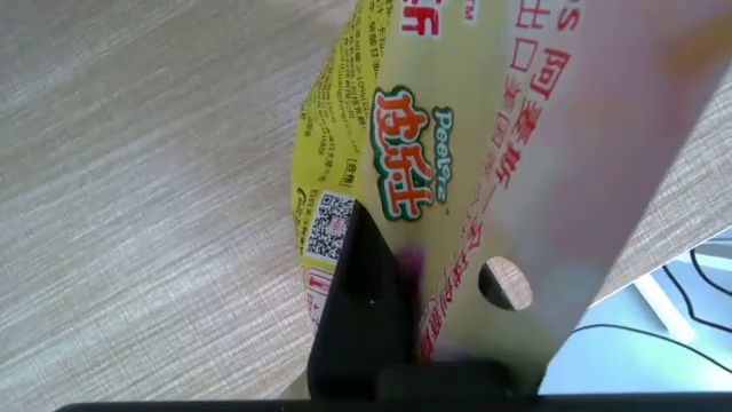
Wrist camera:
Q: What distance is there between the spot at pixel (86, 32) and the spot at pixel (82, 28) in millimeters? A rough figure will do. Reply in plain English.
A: 3 mm
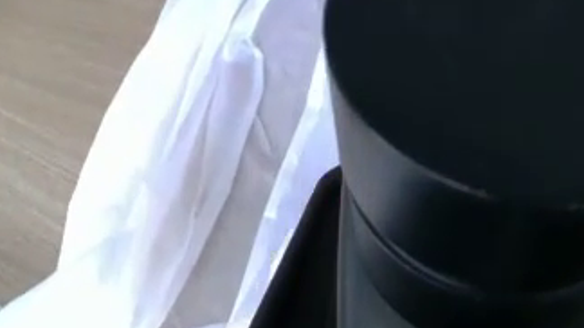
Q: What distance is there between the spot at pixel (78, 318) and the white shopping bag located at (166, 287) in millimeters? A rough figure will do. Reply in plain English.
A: 56 mm
